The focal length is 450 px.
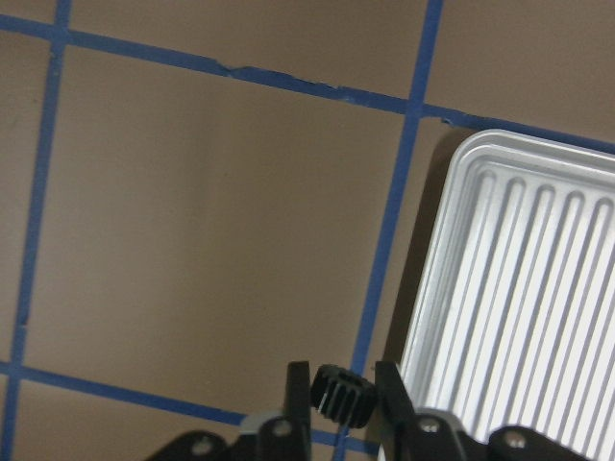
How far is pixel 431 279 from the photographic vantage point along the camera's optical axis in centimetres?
30.4

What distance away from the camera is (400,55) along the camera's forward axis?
29.1cm

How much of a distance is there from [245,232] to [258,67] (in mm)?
111

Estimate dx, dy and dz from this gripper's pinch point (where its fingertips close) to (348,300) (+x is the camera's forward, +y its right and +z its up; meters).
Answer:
(0.151, 0.015, 0.009)

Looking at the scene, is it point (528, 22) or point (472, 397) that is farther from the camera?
point (472, 397)

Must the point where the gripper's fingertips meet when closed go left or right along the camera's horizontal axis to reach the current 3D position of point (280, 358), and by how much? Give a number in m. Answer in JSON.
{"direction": "left", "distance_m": 0.033}

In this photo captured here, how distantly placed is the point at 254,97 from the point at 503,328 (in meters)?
0.23

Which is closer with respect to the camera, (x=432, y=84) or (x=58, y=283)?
(x=432, y=84)

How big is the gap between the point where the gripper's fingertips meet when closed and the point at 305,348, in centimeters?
15.9

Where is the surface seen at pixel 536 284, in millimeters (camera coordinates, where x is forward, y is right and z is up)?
(304, 155, -37)

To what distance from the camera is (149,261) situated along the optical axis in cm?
31.3

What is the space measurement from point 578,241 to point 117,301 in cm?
32.0

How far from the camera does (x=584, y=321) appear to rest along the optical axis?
1.004 ft

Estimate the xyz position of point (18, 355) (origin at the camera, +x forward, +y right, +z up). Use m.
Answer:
(0.324, -0.212, -0.091)

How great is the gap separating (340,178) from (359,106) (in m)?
0.05

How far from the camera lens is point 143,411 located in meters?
0.33

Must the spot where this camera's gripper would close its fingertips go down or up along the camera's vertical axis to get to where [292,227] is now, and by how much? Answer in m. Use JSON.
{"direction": "up", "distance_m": 0.060}

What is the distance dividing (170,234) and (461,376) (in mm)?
226

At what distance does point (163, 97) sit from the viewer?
299 mm

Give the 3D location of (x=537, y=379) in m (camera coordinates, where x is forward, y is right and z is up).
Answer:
(0.312, 0.160, -0.104)

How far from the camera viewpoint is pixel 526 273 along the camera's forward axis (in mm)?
303

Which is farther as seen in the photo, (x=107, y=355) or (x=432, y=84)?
(x=107, y=355)

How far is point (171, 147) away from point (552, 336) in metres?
0.29

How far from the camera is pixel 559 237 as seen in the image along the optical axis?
300 mm

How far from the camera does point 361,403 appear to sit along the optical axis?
0.485 feet
